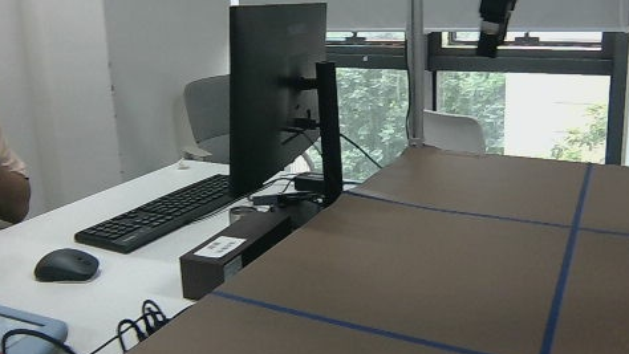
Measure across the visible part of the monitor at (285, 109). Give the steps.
Real size ≈ 30.8 cm
Edge pixels: (285, 4), (285, 166)
Size in pixels = 166 − 4 = 162 px
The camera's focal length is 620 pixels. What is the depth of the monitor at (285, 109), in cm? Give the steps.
Distance from the camera = focal length × real size / size in pixels = 620 × 30.8 / 162 = 117.9 cm
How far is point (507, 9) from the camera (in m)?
0.640
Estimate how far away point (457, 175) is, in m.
1.226
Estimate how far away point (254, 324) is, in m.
0.699
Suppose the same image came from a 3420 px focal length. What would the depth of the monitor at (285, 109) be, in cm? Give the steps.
Distance from the camera = focal length × real size / size in pixels = 3420 × 30.8 / 162 = 650.2 cm
